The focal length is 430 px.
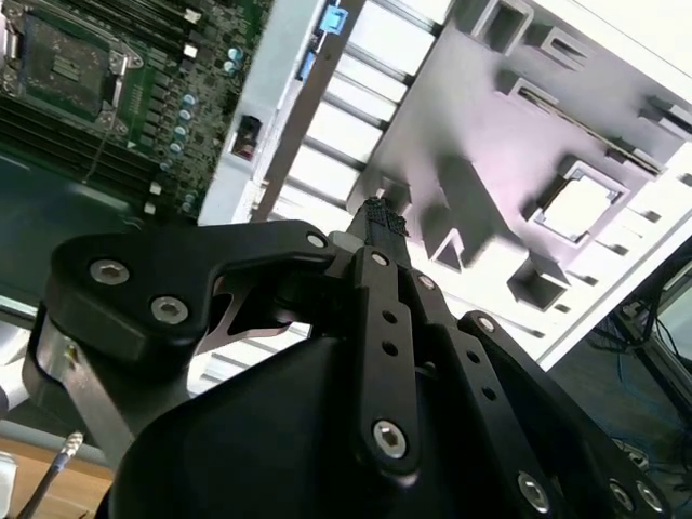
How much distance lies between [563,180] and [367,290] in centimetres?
32.7

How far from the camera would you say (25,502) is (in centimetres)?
88.6

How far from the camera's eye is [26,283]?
0.26 meters

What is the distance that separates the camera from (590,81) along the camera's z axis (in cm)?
32.1

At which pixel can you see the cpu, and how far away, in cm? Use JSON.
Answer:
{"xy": [580, 204], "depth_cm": 35.8}

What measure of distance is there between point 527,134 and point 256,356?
352mm

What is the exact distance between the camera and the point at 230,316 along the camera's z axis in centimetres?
9.9

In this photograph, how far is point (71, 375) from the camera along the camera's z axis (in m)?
0.07

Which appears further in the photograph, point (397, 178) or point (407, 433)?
point (397, 178)

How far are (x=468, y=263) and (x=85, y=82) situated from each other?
30.8 cm

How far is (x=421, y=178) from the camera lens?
0.37 m

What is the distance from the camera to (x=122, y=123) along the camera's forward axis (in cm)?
33.7

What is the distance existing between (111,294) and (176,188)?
0.32 m

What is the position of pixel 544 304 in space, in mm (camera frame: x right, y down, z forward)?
(183, 43, 391)

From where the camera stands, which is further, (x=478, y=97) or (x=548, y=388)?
(x=478, y=97)

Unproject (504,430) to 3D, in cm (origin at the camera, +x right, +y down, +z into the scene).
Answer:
(2.8, 3.0, 7.5)

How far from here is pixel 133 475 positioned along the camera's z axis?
0.169ft

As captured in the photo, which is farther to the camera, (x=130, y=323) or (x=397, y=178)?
(x=397, y=178)
